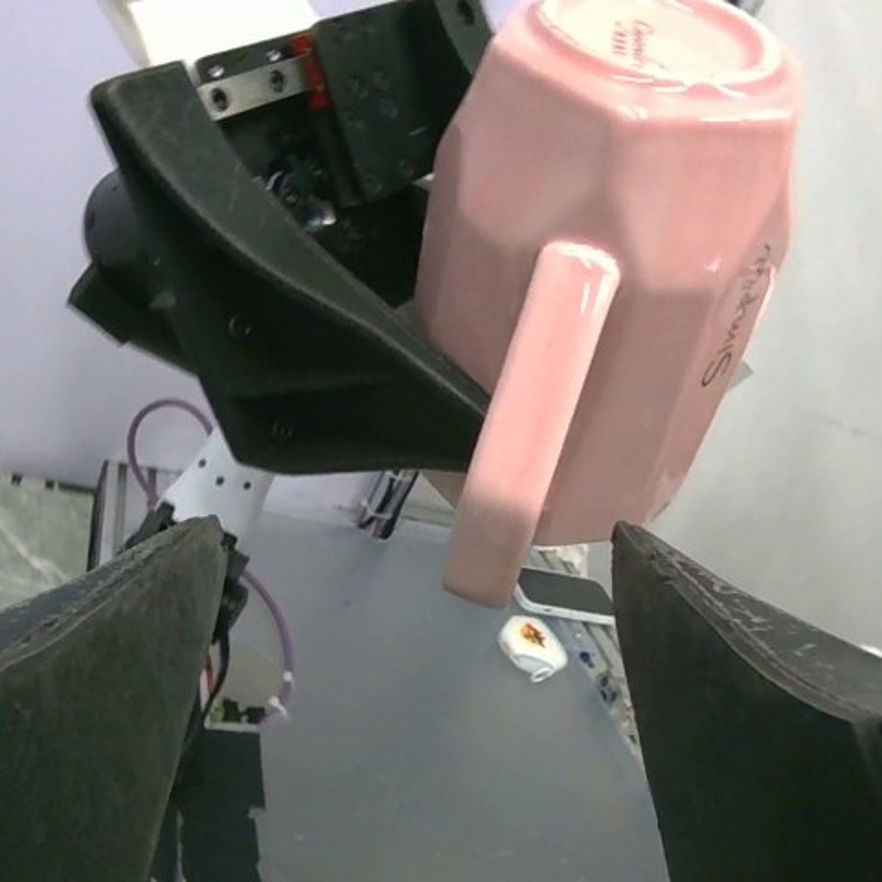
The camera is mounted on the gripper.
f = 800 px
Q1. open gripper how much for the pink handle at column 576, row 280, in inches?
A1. Measured across, the pink handle at column 576, row 280 comes to 0.6 in.

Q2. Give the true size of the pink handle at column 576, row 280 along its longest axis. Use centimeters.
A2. The estimate for the length of the pink handle at column 576, row 280 is 7.2 cm.

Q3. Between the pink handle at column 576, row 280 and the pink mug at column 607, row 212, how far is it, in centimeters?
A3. The pink mug at column 607, row 212 and the pink handle at column 576, row 280 sit about 1.3 cm from each other.

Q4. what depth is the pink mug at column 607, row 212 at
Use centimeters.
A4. Looking through the camera, the pink mug at column 607, row 212 is about 13.9 cm away.

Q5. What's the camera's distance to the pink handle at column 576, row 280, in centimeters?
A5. Measured from the camera, the pink handle at column 576, row 280 is 14.1 cm away.

